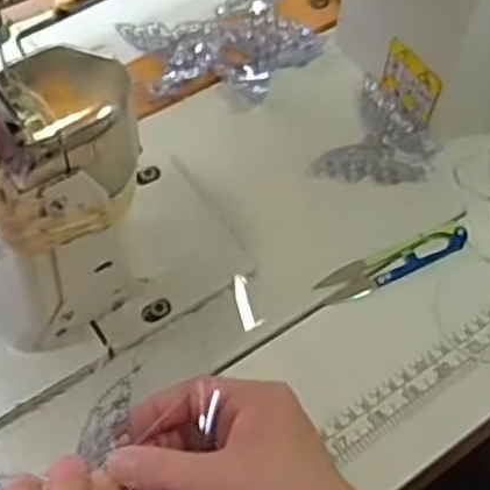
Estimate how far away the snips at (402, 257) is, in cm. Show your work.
Endpoints: (317, 290), (467, 229)
Actual size ≈ 10.2 cm
Apparent size = √((467 − 317)² + (290 − 229)²) = 162 px
Focal length ≈ 840 px
Distance = focal length × actual size / apparent size = 840 × 10.2 / 162 = 52.9 cm
